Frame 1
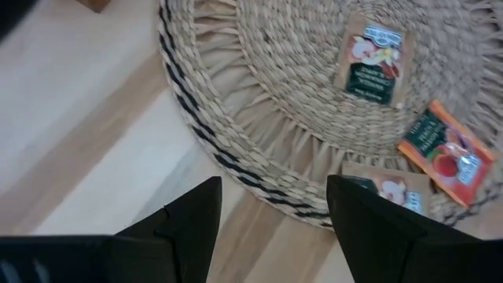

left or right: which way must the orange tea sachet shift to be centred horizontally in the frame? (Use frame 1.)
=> Left
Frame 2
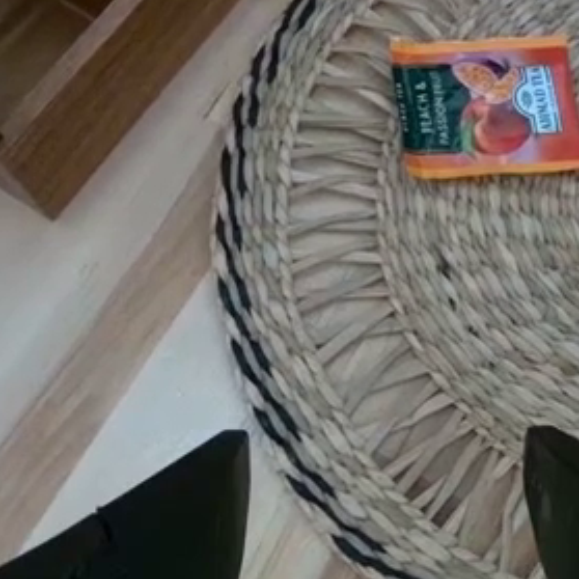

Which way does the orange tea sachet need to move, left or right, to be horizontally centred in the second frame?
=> Left
